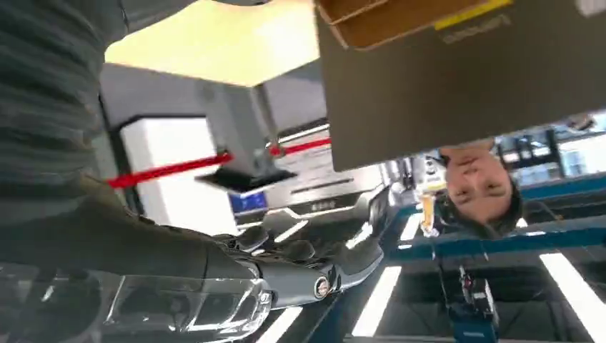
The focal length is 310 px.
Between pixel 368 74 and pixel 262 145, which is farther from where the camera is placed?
pixel 262 145

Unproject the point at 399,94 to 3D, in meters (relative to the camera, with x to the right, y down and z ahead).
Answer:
(0.112, -0.092, 0.358)

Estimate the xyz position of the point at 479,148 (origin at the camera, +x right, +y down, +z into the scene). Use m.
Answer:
(0.473, -0.068, 0.824)

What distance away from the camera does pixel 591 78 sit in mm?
273

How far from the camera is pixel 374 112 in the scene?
369 mm

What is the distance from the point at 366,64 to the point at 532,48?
0.554 feet

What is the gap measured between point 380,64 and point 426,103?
0.08 metres

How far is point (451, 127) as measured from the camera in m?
0.32

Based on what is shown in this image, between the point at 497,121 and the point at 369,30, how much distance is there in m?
0.16

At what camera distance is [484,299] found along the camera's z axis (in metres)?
2.02

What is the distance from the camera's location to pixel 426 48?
352mm

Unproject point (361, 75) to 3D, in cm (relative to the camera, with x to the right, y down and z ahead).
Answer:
(7.2, -12.3, 38.6)

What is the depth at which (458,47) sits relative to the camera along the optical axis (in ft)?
1.10

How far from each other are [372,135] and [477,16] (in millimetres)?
168

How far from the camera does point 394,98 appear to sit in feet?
1.18

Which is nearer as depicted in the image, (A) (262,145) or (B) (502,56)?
(B) (502,56)

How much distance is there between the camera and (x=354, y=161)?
0.37m

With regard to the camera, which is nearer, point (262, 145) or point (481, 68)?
point (481, 68)

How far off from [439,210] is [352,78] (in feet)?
6.52

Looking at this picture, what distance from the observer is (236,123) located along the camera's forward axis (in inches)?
60.59

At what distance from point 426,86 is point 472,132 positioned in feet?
0.24
